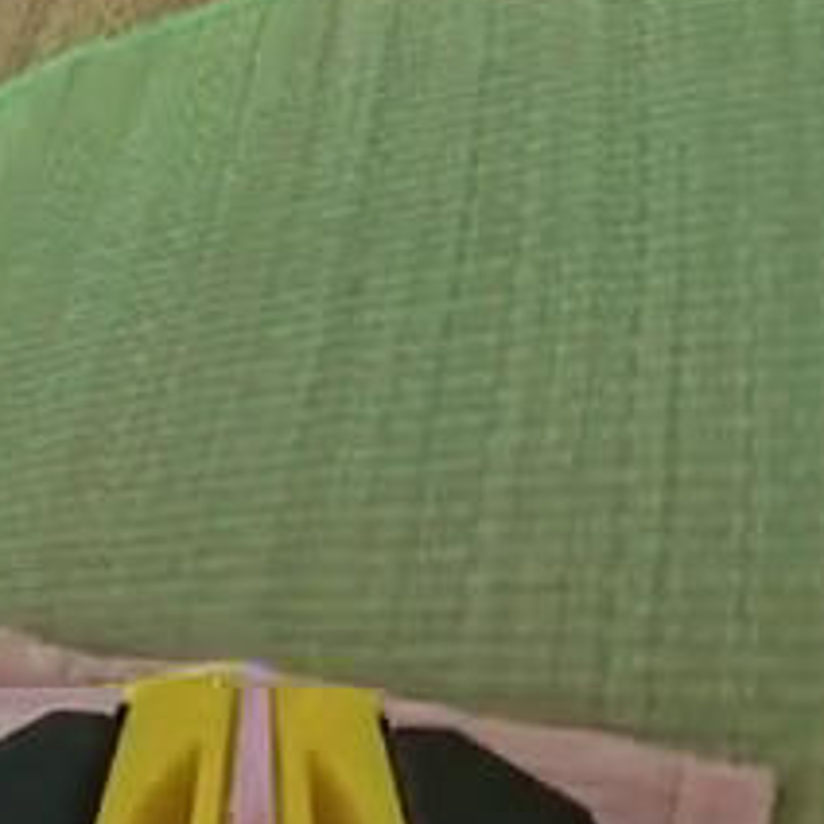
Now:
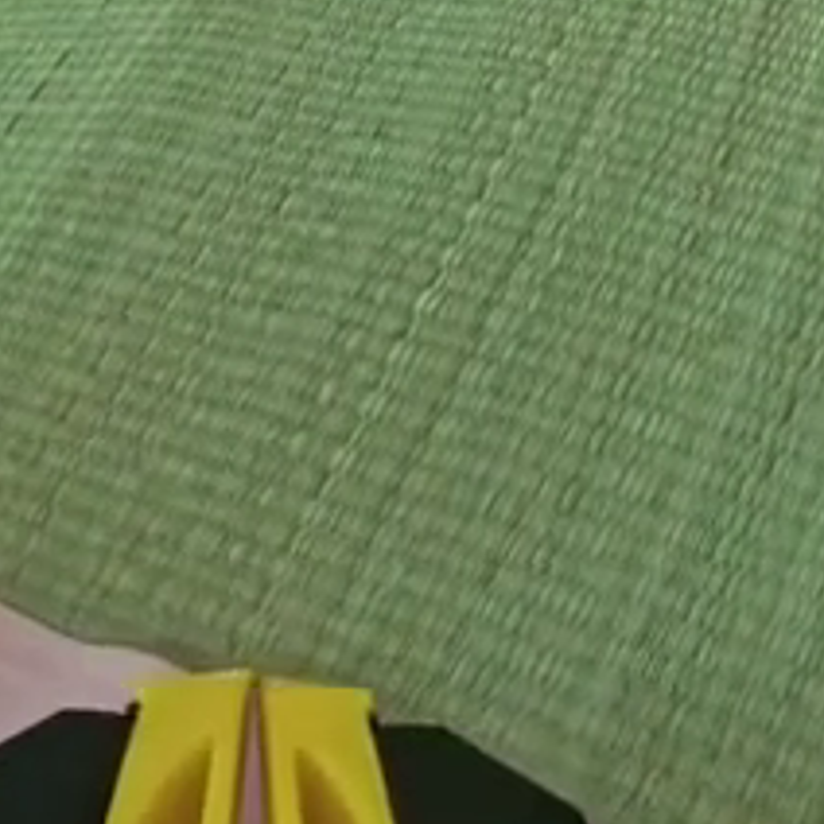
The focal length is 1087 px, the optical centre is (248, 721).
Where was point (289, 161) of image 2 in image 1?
[60, 288]
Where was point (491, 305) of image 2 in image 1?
[181, 318]
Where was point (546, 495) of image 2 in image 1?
[227, 404]
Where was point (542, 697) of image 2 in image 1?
[244, 507]
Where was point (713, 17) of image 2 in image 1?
[286, 92]
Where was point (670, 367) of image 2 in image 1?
[284, 305]
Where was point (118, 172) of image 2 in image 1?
out of view
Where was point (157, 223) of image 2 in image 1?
out of view
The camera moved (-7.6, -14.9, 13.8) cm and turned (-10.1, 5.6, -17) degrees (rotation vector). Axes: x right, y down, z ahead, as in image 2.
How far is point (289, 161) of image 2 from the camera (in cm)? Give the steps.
Same point in image 1: (60, 288)
Lens distortion: too large to triangulate
Estimated depth: about 33.1 cm
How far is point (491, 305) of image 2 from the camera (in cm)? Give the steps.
Same point in image 1: (181, 318)
Lens distortion: too large to triangulate
Estimated depth: about 29.0 cm
